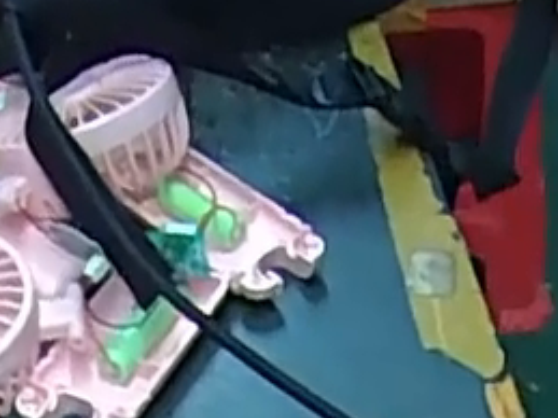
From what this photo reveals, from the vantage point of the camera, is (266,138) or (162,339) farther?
(266,138)

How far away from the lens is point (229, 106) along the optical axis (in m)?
0.609

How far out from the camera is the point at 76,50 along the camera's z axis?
0.540 m

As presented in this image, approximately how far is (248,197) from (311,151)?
5.9 centimetres

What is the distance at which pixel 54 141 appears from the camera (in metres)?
0.460

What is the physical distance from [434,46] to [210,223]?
2.853ft

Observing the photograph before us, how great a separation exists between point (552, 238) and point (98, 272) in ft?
4.176

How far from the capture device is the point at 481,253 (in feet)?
4.944

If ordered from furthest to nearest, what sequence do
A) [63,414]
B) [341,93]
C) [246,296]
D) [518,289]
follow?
[518,289], [341,93], [246,296], [63,414]

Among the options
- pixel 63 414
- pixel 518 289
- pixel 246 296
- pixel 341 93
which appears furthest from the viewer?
pixel 518 289

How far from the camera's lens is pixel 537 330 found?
1625mm

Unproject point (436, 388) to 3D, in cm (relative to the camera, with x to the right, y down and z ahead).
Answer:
(5.8, 6.6, 47.2)

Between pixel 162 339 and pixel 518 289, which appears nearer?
pixel 162 339

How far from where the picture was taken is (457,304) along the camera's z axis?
1.636ft

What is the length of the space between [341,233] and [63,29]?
149mm

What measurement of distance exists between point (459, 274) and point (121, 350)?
143 mm

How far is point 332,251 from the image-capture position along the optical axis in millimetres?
524

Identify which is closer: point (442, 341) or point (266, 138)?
point (442, 341)

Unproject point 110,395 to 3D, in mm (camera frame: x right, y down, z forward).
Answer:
(-63, 69, 461)

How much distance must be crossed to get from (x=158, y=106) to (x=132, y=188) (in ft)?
0.127

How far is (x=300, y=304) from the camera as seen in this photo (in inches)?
19.95

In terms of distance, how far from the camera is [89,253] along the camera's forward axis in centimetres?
46.6

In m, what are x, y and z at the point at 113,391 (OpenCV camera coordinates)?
(-0.062, 0.068, 0.464)
